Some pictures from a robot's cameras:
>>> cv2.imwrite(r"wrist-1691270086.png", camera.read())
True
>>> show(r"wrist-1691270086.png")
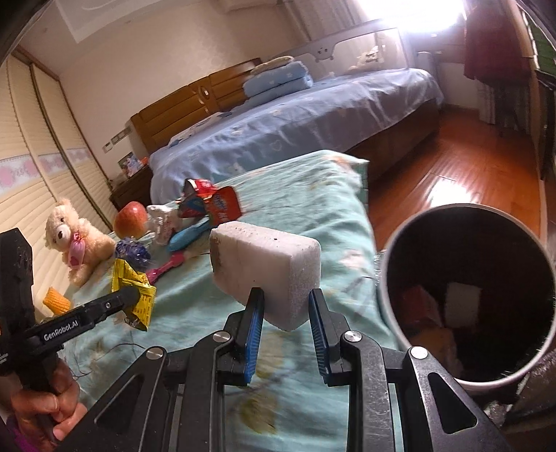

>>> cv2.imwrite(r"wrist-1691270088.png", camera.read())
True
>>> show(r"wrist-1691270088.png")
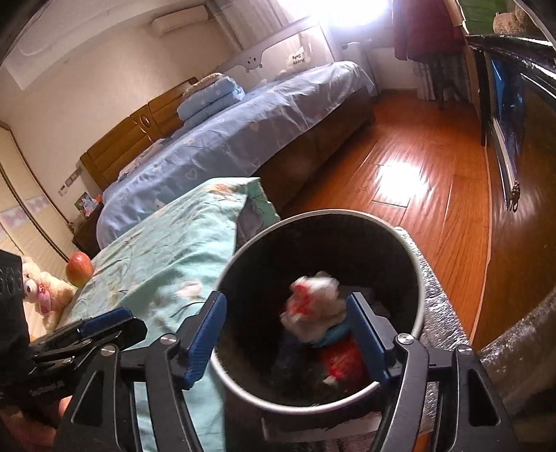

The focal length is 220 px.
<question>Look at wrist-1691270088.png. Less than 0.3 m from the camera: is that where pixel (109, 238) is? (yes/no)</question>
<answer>No.</answer>
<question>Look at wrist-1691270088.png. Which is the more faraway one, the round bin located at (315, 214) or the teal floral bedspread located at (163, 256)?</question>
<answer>The teal floral bedspread.</answer>
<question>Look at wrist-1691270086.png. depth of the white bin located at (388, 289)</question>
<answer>About 0.168 m.</answer>
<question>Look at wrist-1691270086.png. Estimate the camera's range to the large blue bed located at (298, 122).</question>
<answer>About 0.673 m.</answer>
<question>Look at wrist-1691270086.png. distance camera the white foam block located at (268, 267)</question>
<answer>About 0.112 m.</answer>
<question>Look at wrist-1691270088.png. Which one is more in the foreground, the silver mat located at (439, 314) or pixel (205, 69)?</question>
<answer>The silver mat located at (439, 314).</answer>
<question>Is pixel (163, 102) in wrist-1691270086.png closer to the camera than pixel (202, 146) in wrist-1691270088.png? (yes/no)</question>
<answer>No.</answer>
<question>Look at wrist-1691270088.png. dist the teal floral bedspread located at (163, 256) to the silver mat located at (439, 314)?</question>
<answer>About 0.467 m.</answer>
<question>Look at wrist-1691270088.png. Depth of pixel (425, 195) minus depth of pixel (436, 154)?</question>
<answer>About -0.150 m.</answer>
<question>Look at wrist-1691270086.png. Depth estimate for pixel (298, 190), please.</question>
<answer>About 0.312 m.</answer>
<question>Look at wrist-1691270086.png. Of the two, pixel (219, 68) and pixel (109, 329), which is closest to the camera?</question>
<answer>Pixel (109, 329).</answer>
